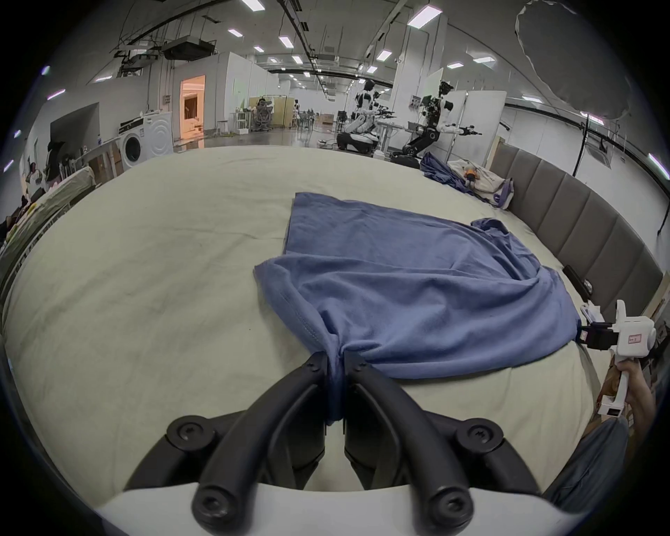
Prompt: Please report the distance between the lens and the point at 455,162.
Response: Seen from the camera, the point at 455,162 lies at a depth of 0.831 metres.

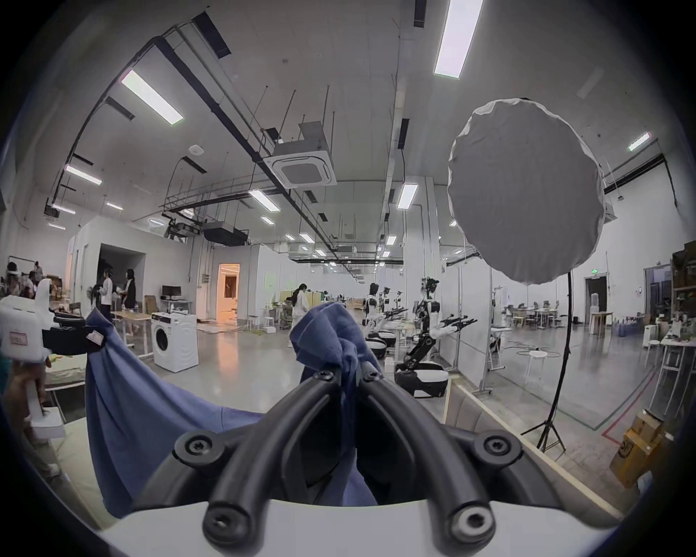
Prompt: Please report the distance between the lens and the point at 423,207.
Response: Seen from the camera, the point at 423,207 lies at a depth of 6.089 metres.

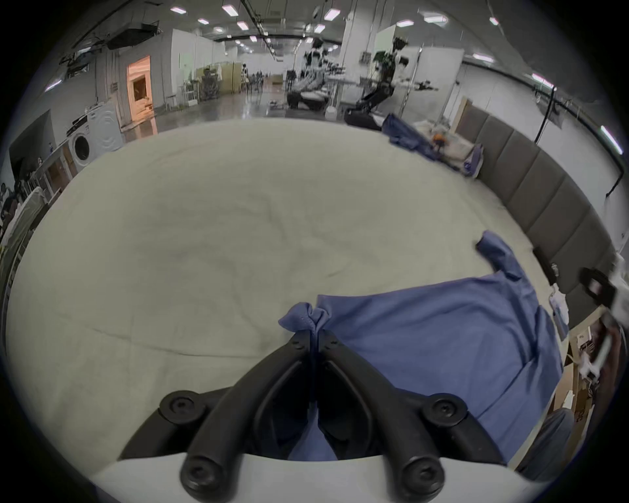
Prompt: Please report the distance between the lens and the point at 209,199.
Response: Seen from the camera, the point at 209,199 lies at a depth of 0.322 metres.

